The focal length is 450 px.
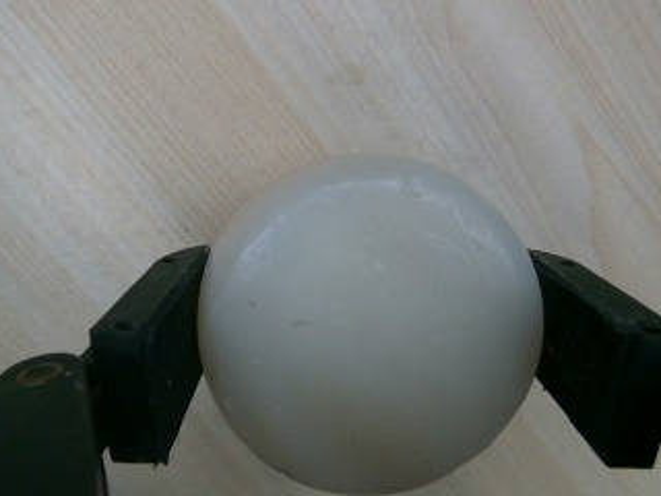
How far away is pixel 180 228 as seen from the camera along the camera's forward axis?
13.1 centimetres

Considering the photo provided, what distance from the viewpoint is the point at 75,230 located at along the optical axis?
0.127 meters

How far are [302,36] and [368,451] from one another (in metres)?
0.110

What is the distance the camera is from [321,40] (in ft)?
0.428

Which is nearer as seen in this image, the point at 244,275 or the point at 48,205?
the point at 244,275

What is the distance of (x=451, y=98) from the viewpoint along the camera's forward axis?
0.137 m

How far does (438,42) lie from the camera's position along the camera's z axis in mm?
135

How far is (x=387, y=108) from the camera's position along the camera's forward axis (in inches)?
5.32

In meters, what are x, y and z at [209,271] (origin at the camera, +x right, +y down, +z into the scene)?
(-0.022, 0.004, 0.082)

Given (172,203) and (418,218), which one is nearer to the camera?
(418,218)

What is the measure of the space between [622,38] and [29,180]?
184mm

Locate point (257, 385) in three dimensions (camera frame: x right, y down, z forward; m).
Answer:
(-0.013, 0.024, 0.080)

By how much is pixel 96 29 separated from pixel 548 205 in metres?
0.145

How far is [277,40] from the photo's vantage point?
12.9cm

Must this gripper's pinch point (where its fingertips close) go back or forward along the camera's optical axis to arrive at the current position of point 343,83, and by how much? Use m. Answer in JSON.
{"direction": "forward", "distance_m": 0.020}

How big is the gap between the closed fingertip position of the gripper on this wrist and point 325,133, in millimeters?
46

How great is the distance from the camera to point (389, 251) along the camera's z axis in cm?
7.6

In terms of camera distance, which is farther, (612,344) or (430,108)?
(430,108)

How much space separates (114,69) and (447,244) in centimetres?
10.5

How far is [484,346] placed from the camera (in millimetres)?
80

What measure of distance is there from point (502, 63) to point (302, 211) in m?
0.099

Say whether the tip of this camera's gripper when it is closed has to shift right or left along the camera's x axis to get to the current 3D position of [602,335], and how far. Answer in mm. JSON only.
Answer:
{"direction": "right", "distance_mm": 37}

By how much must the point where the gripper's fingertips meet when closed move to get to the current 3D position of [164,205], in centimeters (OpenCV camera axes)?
(-5.5, -1.9, 1.7)

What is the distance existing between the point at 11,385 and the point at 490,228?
7.8 centimetres

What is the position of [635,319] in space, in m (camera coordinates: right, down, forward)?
(0.047, 0.011, 0.070)
